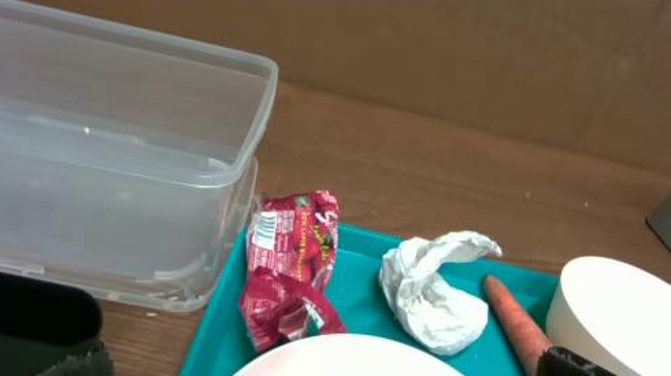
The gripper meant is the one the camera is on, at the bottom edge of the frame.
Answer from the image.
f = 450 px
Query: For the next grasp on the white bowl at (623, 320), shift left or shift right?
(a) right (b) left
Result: a
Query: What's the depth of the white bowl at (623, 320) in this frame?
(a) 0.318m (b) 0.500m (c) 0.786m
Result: a
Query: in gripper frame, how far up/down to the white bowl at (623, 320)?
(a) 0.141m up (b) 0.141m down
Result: b
